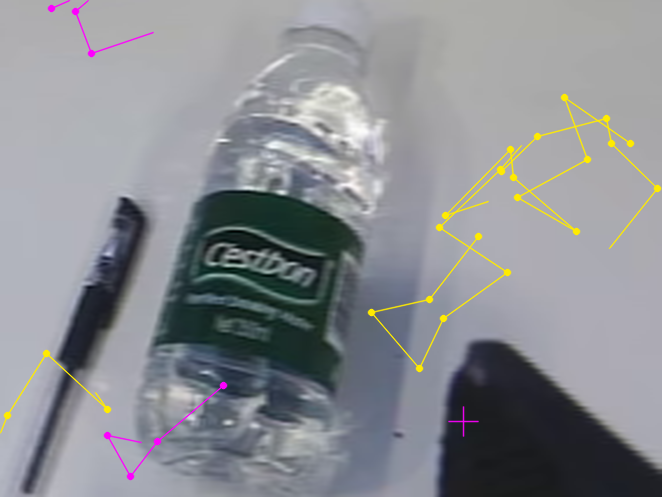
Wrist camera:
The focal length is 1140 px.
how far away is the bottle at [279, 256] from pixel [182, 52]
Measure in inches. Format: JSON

{"result_in": 5.8}

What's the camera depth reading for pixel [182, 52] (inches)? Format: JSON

{"result_in": 18.4}

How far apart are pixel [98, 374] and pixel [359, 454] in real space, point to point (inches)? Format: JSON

{"result_in": 3.8}

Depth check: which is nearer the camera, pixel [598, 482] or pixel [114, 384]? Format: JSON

{"result": "pixel [598, 482]"}

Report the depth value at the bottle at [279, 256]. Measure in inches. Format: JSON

{"result_in": 13.9}

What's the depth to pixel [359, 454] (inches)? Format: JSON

{"result_in": 15.1}

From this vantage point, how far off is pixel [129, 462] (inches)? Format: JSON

{"result_in": 15.5}

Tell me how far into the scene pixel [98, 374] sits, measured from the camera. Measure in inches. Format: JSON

{"result_in": 16.1}

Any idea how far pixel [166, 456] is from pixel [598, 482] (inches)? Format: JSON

{"result_in": 11.1}

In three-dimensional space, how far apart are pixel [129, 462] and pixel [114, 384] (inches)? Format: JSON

{"result_in": 1.1}

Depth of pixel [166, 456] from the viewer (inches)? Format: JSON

{"result_in": 14.2}

